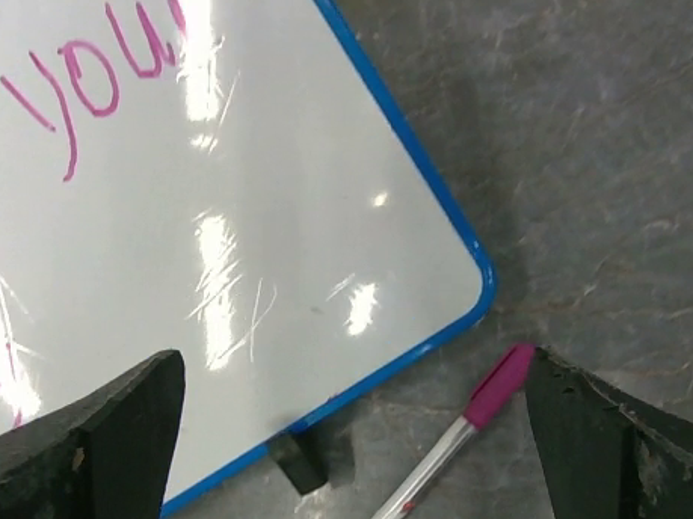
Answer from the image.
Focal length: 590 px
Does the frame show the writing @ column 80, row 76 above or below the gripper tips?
Above
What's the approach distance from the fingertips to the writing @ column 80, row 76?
115mm
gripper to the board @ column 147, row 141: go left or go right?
Left
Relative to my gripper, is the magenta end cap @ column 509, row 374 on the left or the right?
Right
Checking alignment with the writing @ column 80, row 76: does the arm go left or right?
Left
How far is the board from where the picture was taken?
219mm
